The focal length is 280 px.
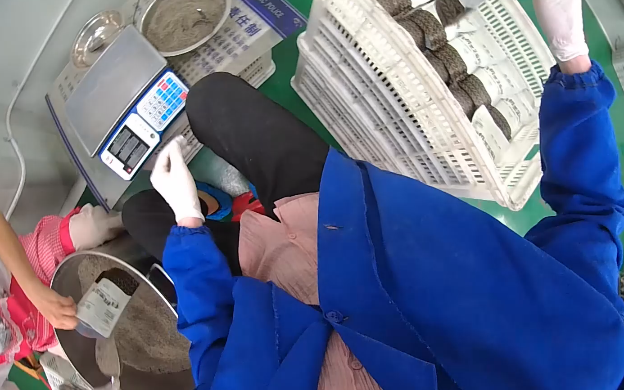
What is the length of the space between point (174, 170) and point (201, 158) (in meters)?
0.632

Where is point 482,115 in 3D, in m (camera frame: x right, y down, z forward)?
(0.418, -0.203, 0.573)

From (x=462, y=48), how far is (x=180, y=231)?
765 mm

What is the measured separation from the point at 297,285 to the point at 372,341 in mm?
199

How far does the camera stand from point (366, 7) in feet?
1.239

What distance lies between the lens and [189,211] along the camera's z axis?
41.8 centimetres

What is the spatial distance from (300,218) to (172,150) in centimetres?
24.7

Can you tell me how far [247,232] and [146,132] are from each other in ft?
1.224

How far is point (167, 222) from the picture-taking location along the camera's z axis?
51.8 cm

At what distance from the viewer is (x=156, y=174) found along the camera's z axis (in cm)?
40.8

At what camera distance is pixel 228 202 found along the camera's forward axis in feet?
3.296

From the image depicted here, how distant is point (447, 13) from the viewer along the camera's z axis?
1.015ft

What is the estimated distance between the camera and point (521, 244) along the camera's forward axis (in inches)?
8.63

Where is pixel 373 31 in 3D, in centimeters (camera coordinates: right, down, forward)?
(10.2, -29.2, 41.8)

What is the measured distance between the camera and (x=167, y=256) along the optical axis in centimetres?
40.3

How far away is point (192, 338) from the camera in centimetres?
37.3

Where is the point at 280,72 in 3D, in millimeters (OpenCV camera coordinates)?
(-133, -489, 1030)
